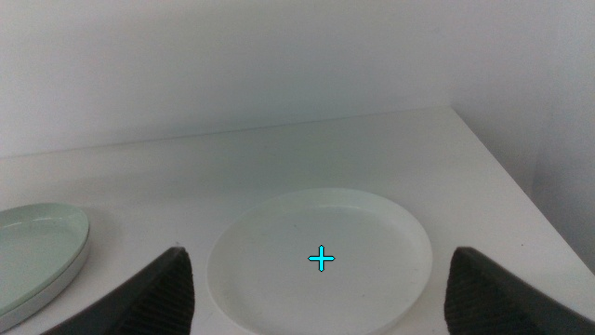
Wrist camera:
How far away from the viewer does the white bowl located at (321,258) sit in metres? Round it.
0.37 meters
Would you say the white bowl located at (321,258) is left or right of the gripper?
right
